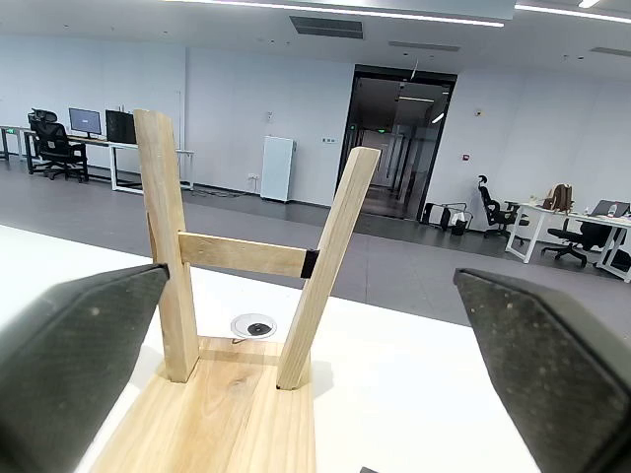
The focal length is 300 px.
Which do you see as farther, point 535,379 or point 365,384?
point 365,384

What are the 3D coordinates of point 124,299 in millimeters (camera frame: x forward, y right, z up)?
(74, -47, -11)

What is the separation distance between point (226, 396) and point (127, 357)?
0.194 m

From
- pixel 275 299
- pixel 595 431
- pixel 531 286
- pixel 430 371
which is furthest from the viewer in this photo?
pixel 275 299

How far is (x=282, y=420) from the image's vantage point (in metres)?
0.240

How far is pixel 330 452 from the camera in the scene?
22.5 centimetres

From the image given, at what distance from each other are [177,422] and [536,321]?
0.240 m

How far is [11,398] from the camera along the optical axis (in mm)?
44

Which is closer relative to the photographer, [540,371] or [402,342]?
[540,371]

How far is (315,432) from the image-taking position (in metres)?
0.240

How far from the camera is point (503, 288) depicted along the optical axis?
0.239 ft

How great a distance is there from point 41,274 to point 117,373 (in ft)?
1.617

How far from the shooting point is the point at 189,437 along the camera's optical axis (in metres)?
0.210

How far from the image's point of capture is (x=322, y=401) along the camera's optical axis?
0.891 ft

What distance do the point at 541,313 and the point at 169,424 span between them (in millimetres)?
243

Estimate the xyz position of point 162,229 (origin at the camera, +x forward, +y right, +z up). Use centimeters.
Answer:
(23.6, -12.0, 1.9)

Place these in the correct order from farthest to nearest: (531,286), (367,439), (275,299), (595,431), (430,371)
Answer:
(275,299) → (430,371) → (367,439) → (531,286) → (595,431)

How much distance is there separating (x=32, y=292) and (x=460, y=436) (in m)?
0.510

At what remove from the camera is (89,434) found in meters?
0.061

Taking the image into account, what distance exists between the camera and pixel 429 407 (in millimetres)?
287

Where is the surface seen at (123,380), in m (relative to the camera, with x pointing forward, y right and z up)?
(0.074, -0.047, -0.032)

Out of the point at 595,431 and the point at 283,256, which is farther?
the point at 283,256

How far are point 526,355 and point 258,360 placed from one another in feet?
0.860
